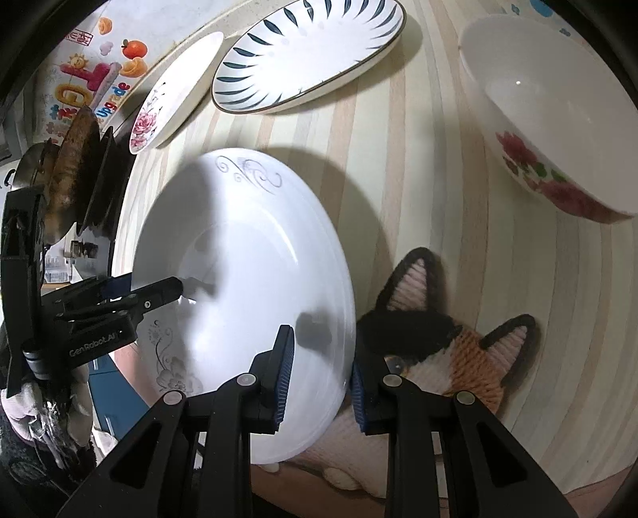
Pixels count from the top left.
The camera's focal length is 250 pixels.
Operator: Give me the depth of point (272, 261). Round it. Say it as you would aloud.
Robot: fourteen centimetres
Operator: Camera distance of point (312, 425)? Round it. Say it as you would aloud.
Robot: ten centimetres
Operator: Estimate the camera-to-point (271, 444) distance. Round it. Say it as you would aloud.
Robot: eleven centimetres
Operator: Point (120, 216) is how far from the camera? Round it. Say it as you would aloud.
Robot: thirty centimetres
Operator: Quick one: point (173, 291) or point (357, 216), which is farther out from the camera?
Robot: point (173, 291)
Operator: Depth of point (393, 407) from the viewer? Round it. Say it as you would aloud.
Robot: seven centimetres
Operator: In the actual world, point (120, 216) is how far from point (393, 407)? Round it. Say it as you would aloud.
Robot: forty-four centimetres
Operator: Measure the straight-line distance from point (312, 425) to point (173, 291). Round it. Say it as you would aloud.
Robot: fourteen centimetres
